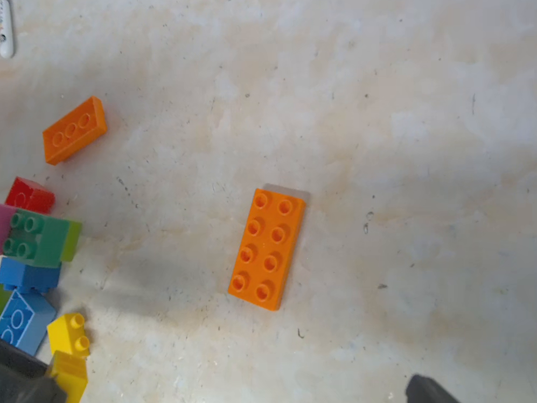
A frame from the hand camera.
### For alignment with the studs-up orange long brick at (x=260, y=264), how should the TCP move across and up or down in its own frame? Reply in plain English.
The gripper should go 14 millimeters to the right and 49 millimeters down.

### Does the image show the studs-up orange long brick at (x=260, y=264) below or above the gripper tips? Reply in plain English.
In the image, the studs-up orange long brick at (x=260, y=264) is above the gripper tips.

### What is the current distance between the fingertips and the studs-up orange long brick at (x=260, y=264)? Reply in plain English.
I estimate 119 millimeters.

